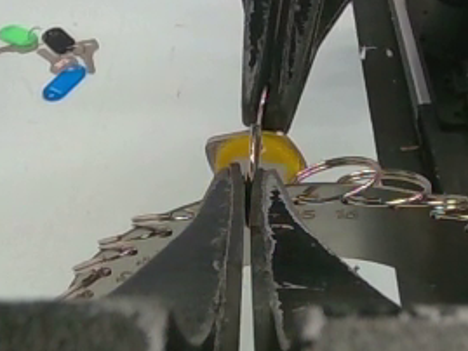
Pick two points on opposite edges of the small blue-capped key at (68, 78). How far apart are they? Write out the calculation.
True size ~ 4.5 cm
Endpoints: (48, 99), (81, 66)
Size in pixels = sqrt((81 - 48)**2 + (99 - 66)**2) = 47 px
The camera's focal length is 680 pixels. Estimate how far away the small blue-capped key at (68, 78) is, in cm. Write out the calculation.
Distance = focal length * true size / size in pixels = 680 * 4.5 / 47 = 65.1 cm
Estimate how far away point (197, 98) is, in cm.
59.7
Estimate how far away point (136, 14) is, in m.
0.702
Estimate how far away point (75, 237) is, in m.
0.492
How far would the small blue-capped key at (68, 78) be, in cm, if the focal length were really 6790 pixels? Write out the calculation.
Distance = focal length * true size / size in pixels = 6790 * 4.5 / 47 = 650.1 cm
